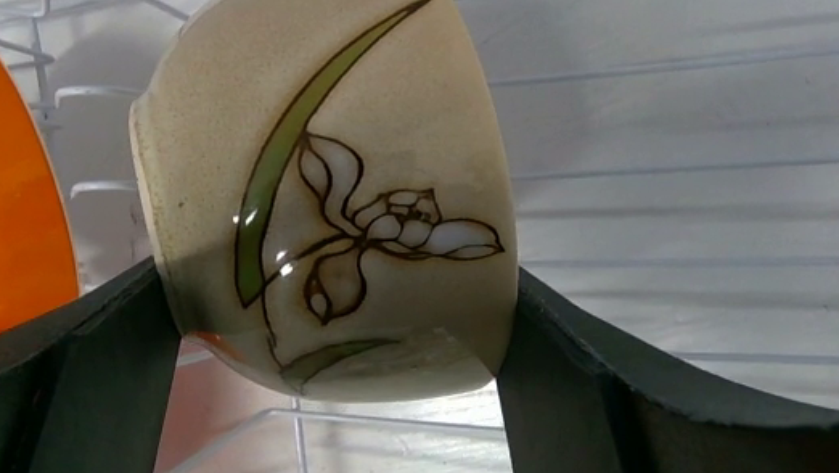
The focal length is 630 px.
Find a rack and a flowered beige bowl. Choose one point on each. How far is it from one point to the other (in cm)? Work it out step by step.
Rack: at (5, 12), depth ≈ 29.9 cm
Flowered beige bowl: at (320, 150), depth ≈ 10.7 cm
Gap across the image ≈ 18.3 cm
Depth gap = 29.9 − 10.7 = 19.2 cm
Distance = √(gap across the image² + depth gap²) = √(18.3² + 19.2²) = 26.5 cm
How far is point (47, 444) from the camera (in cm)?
8.0
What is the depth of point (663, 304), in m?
0.215
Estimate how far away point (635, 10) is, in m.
0.204
